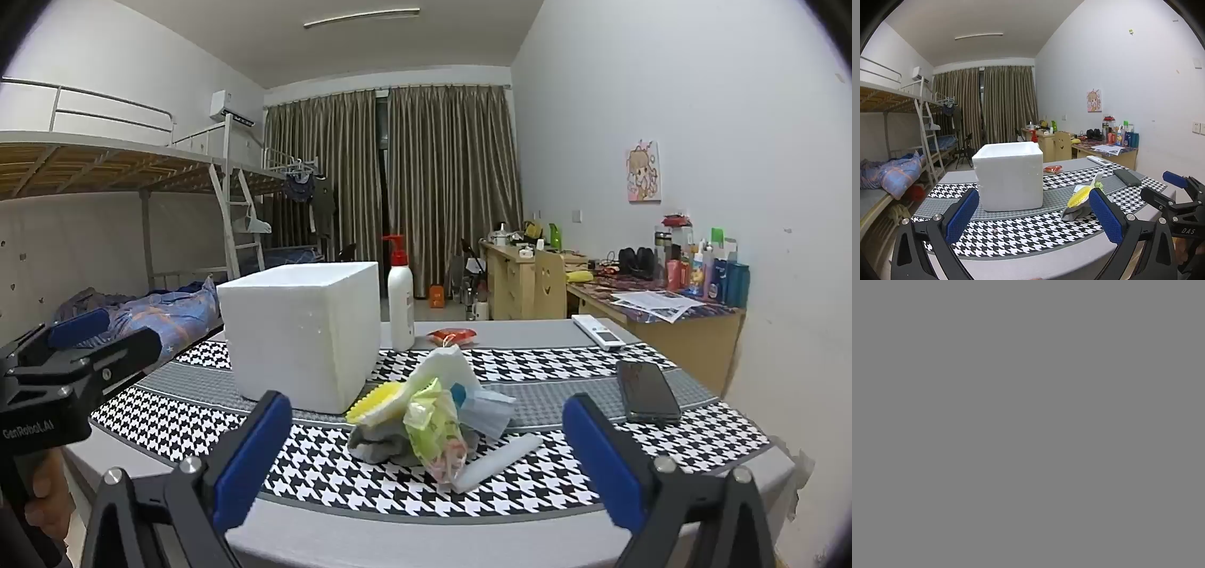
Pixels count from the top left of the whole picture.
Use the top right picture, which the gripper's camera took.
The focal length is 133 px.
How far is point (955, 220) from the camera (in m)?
0.067
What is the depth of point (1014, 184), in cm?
32.0
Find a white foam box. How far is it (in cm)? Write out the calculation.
Location: (1009, 175)
Edge pixels: (975, 179), (1043, 174)
Size in the image = sqrt((1043 - 975)^2 + (179 - 174)^2) = 68 px
True size ≈ 16.8 cm
Distance = focal length * true size / size in the image = 133 * 16.8 / 68 = 32.9 cm
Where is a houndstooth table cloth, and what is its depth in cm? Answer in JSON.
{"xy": [1021, 232], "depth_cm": 26.0}
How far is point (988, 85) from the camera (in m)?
3.462
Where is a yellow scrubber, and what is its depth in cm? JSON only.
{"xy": [1078, 196], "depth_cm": 27.2}
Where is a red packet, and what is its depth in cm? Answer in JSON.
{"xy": [1052, 168], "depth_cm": 59.7}
